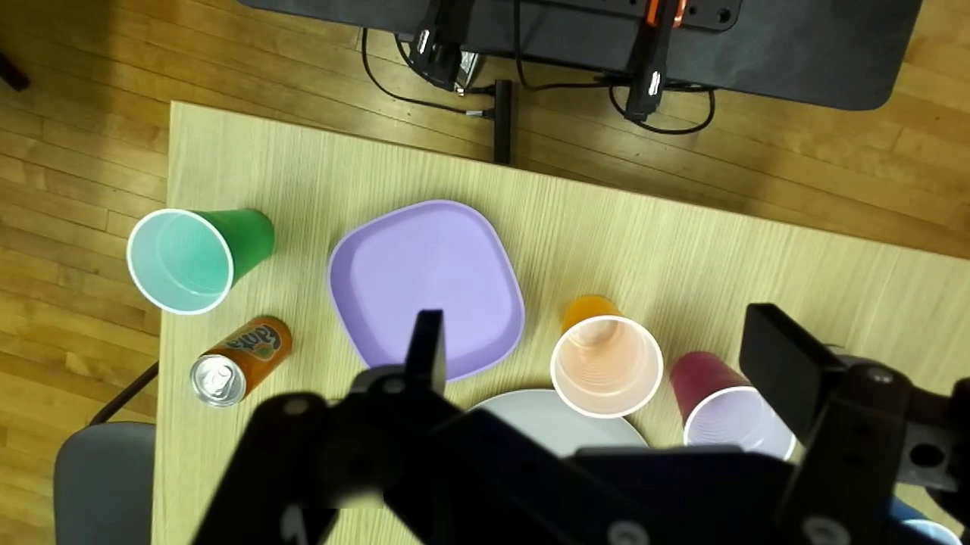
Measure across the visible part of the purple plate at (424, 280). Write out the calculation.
Actual size: about 19.0 cm
Opposite edges: (389, 212), (464, 377)
Size in the image = sqrt((464 - 389)^2 + (377 - 212)^2) = 181 px
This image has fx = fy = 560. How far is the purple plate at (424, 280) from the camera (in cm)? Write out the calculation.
Depth = focal length * actual size / size in the image = 560 * 19.0 / 181 = 58.8 cm
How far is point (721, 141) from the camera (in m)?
1.22
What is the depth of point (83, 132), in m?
1.29
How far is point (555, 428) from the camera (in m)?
0.61
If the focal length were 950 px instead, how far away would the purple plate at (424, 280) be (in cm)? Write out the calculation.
Depth = focal length * actual size / size in the image = 950 * 19.0 / 181 = 99.7 cm
